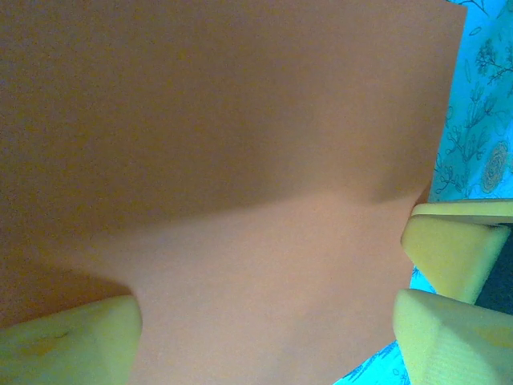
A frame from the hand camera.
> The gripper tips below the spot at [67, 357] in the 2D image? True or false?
False.
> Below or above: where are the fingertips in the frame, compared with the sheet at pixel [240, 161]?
Below.
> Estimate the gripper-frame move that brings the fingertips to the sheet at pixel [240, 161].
Left by 8 mm; up by 37 mm; forward by 25 mm.
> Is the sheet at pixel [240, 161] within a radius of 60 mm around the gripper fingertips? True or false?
True.
